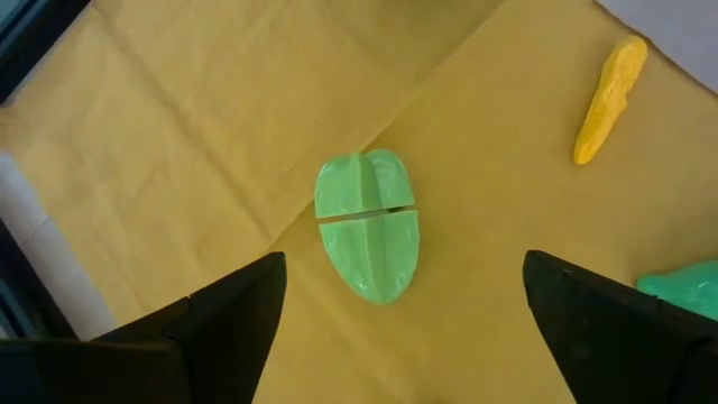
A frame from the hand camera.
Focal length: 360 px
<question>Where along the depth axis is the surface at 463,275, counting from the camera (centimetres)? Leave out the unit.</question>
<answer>19.1</answer>
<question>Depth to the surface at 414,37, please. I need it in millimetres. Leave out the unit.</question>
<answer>209</answer>
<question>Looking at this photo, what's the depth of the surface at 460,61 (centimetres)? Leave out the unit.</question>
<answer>20.1</answer>
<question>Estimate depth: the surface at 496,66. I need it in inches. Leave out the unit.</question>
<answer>7.7</answer>
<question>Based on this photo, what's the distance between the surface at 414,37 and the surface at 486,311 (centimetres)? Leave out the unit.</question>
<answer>15.7</answer>
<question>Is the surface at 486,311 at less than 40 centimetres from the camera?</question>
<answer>yes</answer>
